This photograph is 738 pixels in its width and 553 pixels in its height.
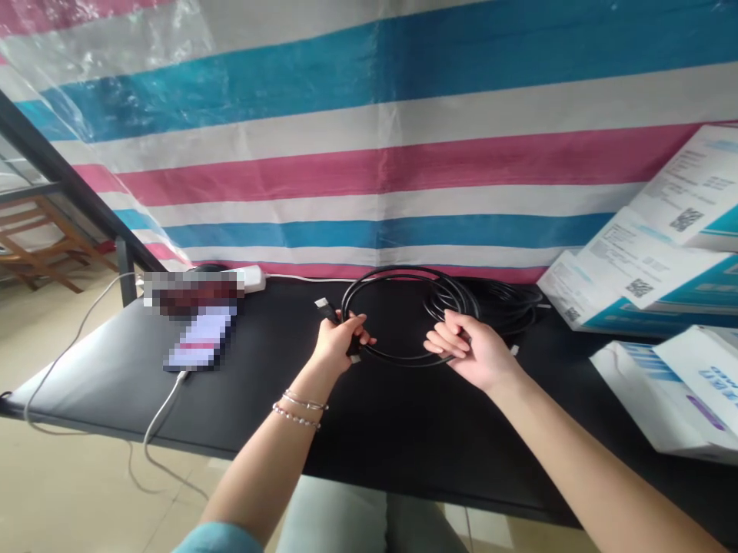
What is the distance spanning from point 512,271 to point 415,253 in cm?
19.4

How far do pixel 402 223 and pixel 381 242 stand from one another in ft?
0.193

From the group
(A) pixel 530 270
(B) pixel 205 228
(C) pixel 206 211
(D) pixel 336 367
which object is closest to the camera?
(D) pixel 336 367

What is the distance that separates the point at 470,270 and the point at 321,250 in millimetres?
295

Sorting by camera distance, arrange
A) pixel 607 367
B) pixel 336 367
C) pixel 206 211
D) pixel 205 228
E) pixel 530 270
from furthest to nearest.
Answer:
pixel 530 270
pixel 205 228
pixel 206 211
pixel 607 367
pixel 336 367

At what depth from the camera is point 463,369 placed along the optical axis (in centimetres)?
28.6

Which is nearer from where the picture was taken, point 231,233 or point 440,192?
point 440,192

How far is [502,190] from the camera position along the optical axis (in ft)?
1.218

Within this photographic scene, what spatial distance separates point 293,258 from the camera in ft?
1.654

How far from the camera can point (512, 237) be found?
450mm

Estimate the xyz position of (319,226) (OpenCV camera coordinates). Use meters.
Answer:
(-0.091, -0.120, 0.423)

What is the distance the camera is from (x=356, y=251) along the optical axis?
477 millimetres

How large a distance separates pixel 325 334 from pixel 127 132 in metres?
0.452

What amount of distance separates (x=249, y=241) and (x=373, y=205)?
0.894 feet

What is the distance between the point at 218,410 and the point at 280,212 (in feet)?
1.288

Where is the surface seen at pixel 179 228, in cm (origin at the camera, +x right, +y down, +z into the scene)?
(-38.9, -13.1, 43.8)

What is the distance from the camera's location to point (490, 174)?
0.365 metres

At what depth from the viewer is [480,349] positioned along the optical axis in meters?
0.273

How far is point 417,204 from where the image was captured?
391mm

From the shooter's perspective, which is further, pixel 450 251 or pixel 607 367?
pixel 450 251

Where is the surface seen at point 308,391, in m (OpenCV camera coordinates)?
(-0.066, 0.166, 0.255)

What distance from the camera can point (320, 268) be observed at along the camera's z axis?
1.701 feet

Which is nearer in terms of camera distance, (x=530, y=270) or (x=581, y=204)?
(x=581, y=204)
